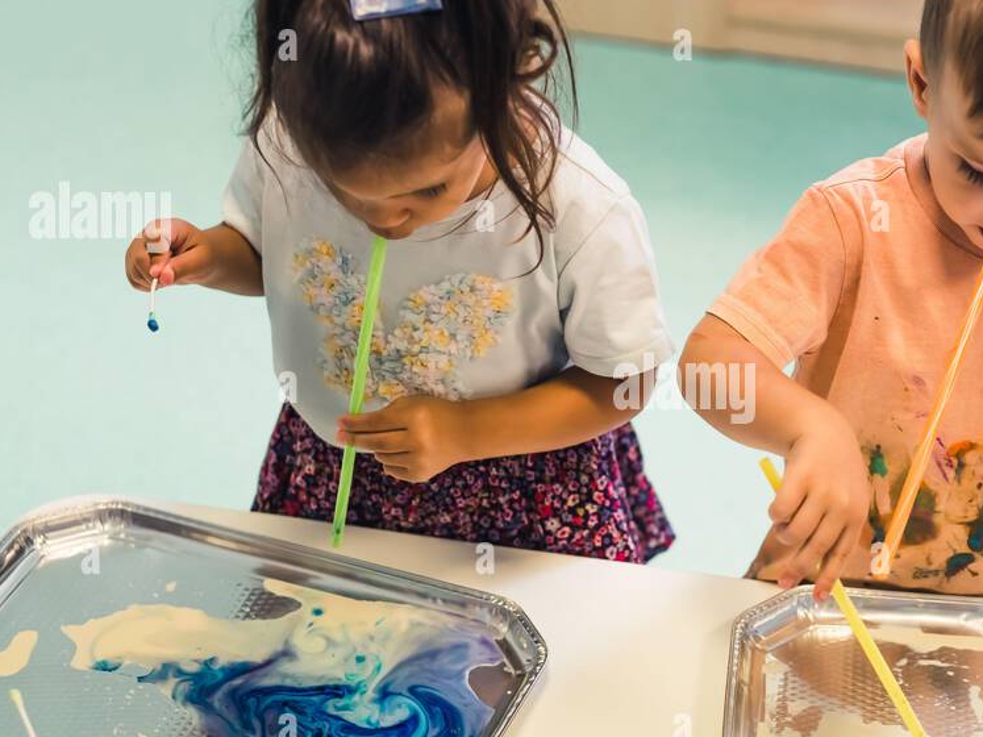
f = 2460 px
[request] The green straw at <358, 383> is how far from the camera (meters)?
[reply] 1.47 m
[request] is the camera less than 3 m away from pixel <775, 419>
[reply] yes
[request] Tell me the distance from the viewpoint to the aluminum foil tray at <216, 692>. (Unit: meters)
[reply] 1.40 m
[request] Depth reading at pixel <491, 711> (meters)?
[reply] 1.40 m
